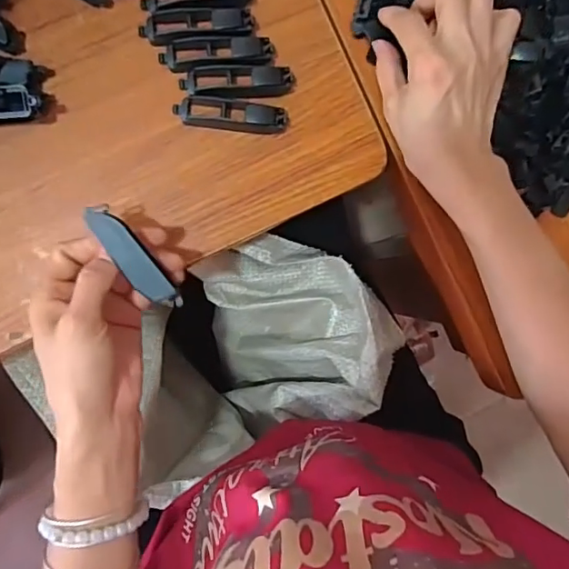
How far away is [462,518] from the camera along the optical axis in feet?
0.983

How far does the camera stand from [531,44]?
14.82 inches

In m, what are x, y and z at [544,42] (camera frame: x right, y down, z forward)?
(0.185, -0.172, 0.370)

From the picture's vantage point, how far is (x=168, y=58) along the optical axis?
0.354m

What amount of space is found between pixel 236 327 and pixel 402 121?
0.297 metres

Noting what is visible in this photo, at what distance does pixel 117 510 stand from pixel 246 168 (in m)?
0.237

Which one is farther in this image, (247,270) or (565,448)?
(247,270)

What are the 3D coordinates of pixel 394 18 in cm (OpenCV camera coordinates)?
(7.1, -17.1, 33.6)

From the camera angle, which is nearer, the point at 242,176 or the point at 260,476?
the point at 260,476

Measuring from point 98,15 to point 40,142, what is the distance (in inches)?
3.73

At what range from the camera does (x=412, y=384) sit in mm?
558

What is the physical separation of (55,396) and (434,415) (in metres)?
0.388

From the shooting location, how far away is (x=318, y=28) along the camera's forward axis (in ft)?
1.227

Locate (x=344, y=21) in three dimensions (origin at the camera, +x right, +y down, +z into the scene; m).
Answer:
(0.044, -0.191, 0.377)

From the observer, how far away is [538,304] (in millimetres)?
336

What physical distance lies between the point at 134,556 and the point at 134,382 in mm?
116

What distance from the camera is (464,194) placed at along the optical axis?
33.7 cm

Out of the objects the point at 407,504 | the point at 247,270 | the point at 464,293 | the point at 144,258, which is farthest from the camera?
the point at 247,270

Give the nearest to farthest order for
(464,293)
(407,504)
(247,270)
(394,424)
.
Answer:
(407,504), (464,293), (247,270), (394,424)

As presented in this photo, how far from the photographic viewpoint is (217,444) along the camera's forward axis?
0.498 m

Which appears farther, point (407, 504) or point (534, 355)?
point (534, 355)

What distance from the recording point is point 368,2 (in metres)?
0.367

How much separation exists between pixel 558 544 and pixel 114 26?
0.416 m
